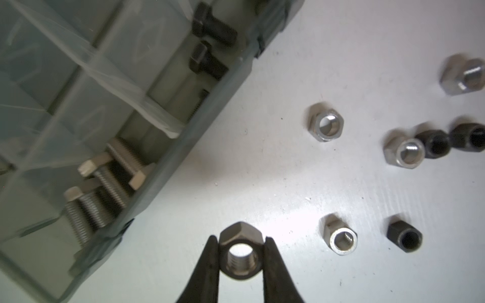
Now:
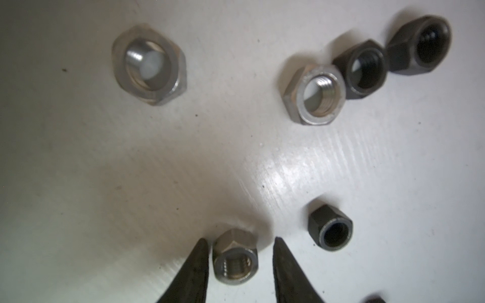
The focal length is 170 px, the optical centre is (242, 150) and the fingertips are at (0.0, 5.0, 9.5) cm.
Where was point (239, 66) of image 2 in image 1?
[362, 130]
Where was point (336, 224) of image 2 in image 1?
[409, 234]
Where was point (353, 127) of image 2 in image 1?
[426, 175]
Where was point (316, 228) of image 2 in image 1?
[396, 232]
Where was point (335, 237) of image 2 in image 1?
[408, 242]
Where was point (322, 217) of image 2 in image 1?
[401, 226]
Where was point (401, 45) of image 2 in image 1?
[459, 135]
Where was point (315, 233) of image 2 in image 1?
[395, 236]
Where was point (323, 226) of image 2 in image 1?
[401, 232]
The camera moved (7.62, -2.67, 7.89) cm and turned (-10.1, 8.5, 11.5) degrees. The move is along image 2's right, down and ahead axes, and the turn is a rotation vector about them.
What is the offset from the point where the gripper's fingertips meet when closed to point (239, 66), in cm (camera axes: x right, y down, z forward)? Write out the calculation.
In image 1: (362, 130)
Lens distortion: small
Without the rotation = (362, 130) rotated by (10.1, -8.5, -11.5) degrees = (323, 81)
Disparity in x = 323 - 239 = 84 px
Pixels from centre = 323 - 242 = 81 px
Depth = (focal length * move right - pixels from centre * move ahead) / disparity = (170 * 7.62 - 81 * 7.89) / 84 = (1295.4 - 639.09) / 84 = 656.31 / 84 = 7.8 cm
Right of the camera: about -0.1 cm
Down from the camera: about -3.7 cm
Offset = (right, down, depth) - fingertips = (-0.1, -3.7, 7.8) - (0.0, 5.0, 9.5) = (-0.1, -8.7, -1.7) cm
Between the fingers? no
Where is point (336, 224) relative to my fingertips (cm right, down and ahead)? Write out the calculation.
In image 1: (409, 234)
Lens distortion: small
Without the rotation = (409, 234) rotated by (10.1, -8.5, -11.5) degrees = (367, 166)
Disparity in y = 166 - 224 = -58 px
Pixels from centre = 166 - 150 = 16 px
Depth = (focal length * move down - pixels from centre * move ahead) / disparity = (170 * (-2.67) - 16 * 7.89) / (-58) = (-453.9 - 126.24) / (-58) = -580.14 / (-58) = 10.0 cm
Right of the camera: about 5.5 cm
Down from the camera: about 4.1 cm
Offset = (right, down, depth) - fingertips = (5.5, 4.1, 10.0) - (0.0, 5.0, 9.5) = (5.5, -0.9, 0.5) cm
Between the fingers? no
